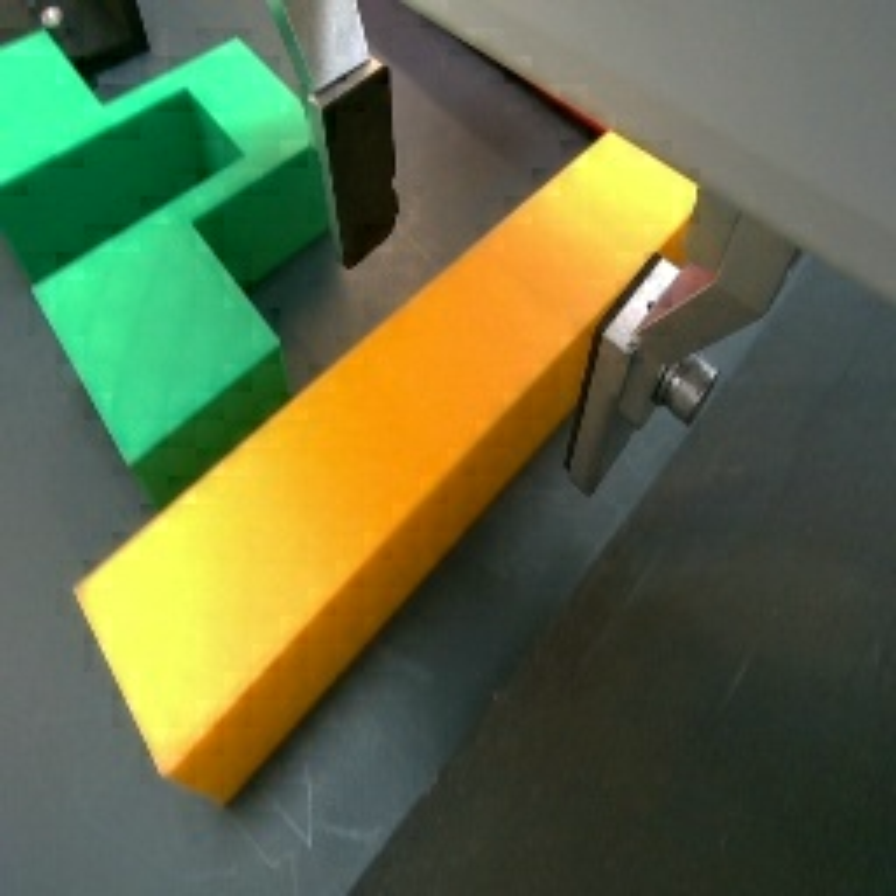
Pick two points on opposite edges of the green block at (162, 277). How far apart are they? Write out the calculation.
Actual size ≈ 12.7 cm
Edges: (162, 78), (162, 502)
Size in the image = 502 - 78 = 424 px
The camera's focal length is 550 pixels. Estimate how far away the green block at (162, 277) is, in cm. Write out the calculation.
Depth = focal length × actual size / size in the image = 550 × 12.7 / 424 = 16.5 cm
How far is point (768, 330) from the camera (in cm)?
18.6
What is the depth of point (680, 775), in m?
0.09
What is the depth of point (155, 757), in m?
0.10
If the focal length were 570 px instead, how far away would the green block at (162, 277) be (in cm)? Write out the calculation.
Depth = focal length × actual size / size in the image = 570 × 12.7 / 424 = 17.1 cm
